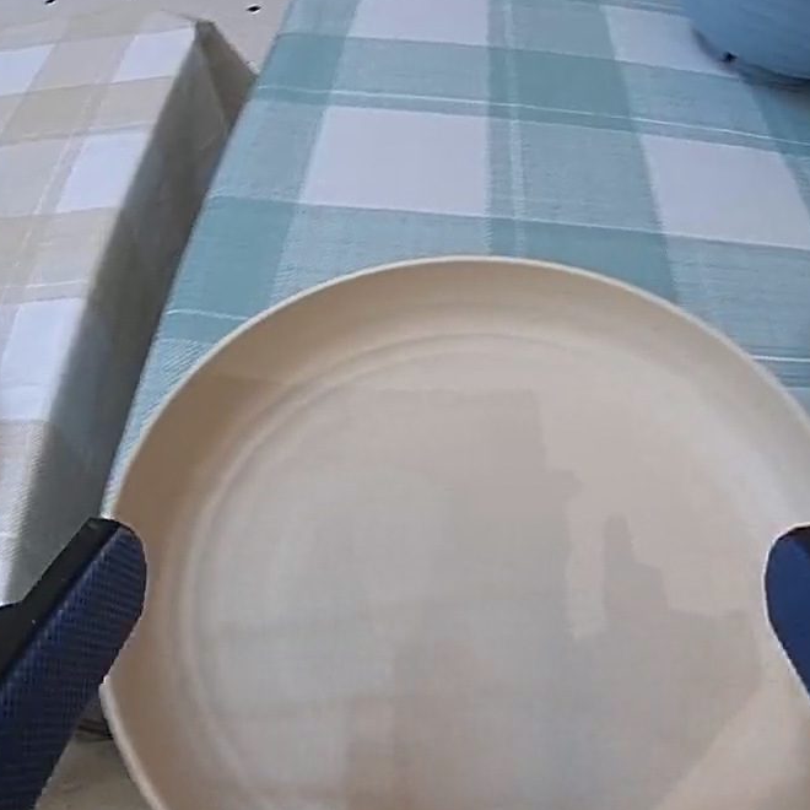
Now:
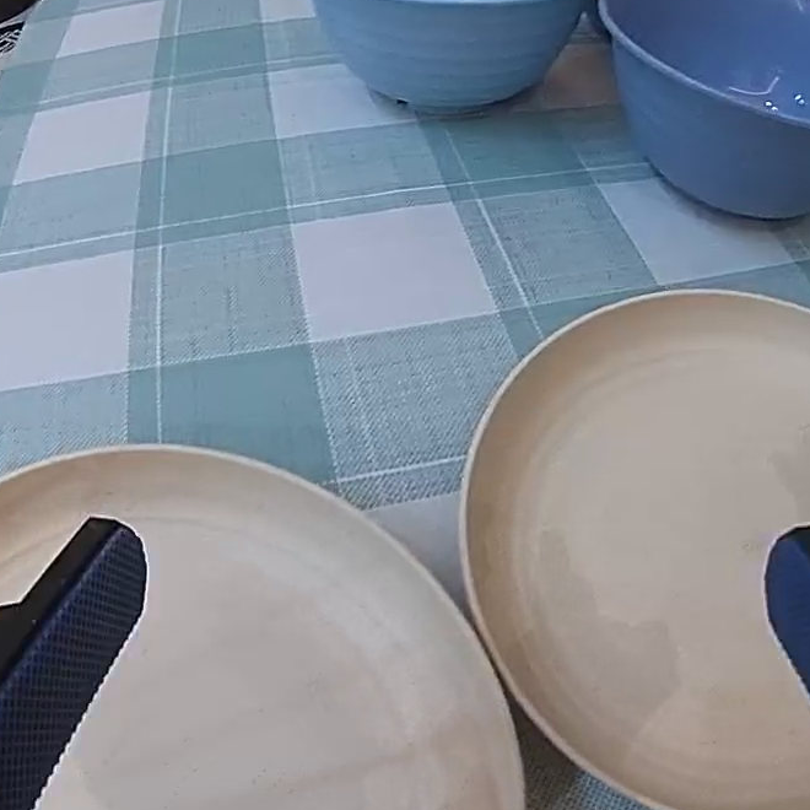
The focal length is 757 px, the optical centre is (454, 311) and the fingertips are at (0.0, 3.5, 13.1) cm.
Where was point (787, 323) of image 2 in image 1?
out of view
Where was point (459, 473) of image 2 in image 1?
out of view
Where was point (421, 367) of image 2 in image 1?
[763, 278]
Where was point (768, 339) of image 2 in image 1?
out of view
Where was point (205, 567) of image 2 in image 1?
[585, 399]
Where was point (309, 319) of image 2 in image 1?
[663, 214]
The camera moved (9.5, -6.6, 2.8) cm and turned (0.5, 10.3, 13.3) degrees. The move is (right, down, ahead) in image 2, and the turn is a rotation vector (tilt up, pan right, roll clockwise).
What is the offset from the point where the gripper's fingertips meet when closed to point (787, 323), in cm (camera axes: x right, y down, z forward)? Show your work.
Match in image 1: out of view, so can't triangulate
Depth by eye ~ 34.0 cm
Right of the camera ~ 16.1 cm
Down from the camera ~ 0.6 cm
Offset = (right, down, depth) - fingertips = (16.1, 0.6, 34.0) - (0.0, 3.5, 13.1) = (16.1, -2.9, 20.9) cm
Between the fingers? no
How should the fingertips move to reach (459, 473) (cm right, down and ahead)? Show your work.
Match in image 1: out of view, so can't triangulate
Depth by eye ~ 30.8 cm
Right of the camera = (x - centre x) * depth / focal length = (459 - 454) * 30.8 / 757 = 0.2 cm
Down from the camera = (y - centre y) * depth / focal length = (473 - 311) * 30.8 / 757 = 6.6 cm
Offset = (right, down, depth) - fingertips = (0.2, 6.6, 30.8) - (0.0, 3.5, 13.1) = (0.2, 3.1, 17.7) cm
Between the fingers? no
